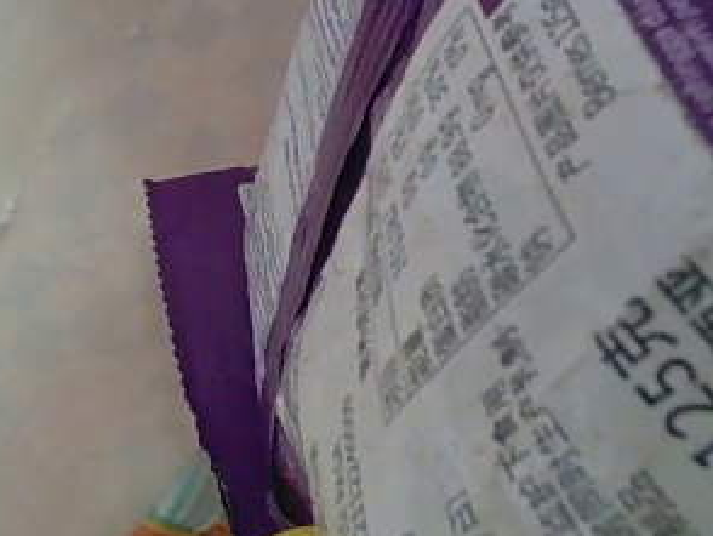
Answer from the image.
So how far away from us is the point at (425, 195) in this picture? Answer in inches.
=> The point at (425, 195) sits about 2.5 inches away.
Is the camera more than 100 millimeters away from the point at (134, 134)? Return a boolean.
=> true
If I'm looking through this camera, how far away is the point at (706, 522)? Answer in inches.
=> Maybe 1.9 inches.
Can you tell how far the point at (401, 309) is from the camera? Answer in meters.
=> Around 0.064 meters.
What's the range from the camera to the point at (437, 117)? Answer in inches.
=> Estimated at 2.5 inches.
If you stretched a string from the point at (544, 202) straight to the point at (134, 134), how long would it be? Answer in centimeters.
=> About 19.0 centimeters apart.
